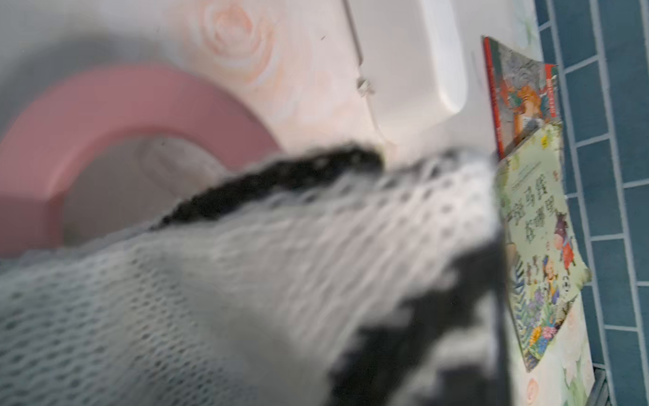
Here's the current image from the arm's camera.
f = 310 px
Work out how far point 73,130 is from the camera's viewpoint. Give it in mm. Return JSON.
Answer:
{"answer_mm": 91}
If I'm looking through this camera, how far away is the picture book at 536,252, in mm? Return JSON.
Answer:
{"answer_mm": 314}
what's the real distance point 568,404 to point 420,80
Give it in mm. Return JSON.
Answer:
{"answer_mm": 417}
Which one is closer to the lens, point 508,188 or point 646,131, in this image? Return JSON.
Answer:
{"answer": "point 508,188"}
